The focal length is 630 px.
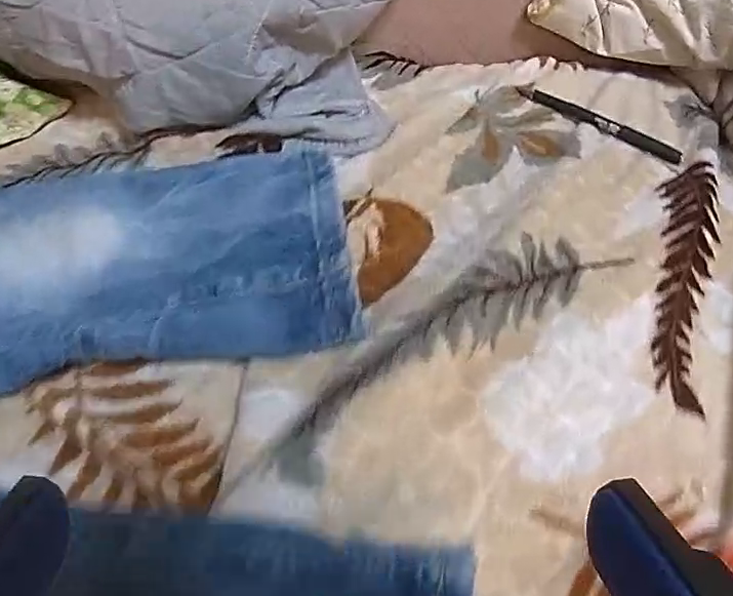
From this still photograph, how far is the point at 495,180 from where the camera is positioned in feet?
1.458

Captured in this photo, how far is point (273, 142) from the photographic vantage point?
1.490 ft

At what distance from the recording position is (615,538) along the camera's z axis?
95 millimetres

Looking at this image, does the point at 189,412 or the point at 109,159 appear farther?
the point at 109,159

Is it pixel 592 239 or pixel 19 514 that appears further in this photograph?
pixel 592 239

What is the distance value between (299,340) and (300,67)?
248 mm

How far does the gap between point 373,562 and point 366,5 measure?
41.5 centimetres

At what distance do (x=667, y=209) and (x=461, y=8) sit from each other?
26.9 centimetres

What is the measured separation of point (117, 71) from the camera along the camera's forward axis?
0.413 metres

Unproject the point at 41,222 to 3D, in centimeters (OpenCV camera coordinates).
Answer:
(-21.3, -5.0, 37.3)

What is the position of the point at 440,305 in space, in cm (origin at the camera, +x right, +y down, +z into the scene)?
(4.2, 0.4, 36.0)

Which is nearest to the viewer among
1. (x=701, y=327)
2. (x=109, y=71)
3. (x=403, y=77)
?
(x=701, y=327)

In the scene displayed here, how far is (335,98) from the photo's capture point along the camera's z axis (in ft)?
1.599

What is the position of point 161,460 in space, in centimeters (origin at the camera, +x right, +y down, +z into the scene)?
(-10.0, 8.0, 29.2)

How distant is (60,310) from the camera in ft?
1.094

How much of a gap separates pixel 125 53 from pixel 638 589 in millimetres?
442

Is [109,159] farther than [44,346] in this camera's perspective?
Yes

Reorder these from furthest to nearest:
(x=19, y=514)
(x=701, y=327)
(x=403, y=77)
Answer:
(x=403, y=77) > (x=701, y=327) > (x=19, y=514)

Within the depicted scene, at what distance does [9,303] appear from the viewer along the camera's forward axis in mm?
333

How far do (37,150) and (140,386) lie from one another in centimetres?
26.3

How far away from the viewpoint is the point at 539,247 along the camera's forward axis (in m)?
0.393

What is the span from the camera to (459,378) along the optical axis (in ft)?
1.085

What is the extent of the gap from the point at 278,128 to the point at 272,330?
0.628 ft
